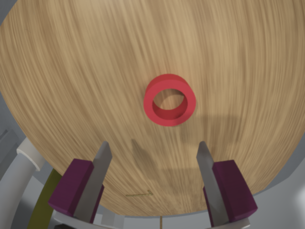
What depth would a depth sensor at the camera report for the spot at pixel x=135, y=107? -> Approx. 13.7 cm
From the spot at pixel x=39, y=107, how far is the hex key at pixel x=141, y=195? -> Approx. 27.7 cm
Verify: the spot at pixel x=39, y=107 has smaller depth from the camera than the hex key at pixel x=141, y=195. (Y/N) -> Y
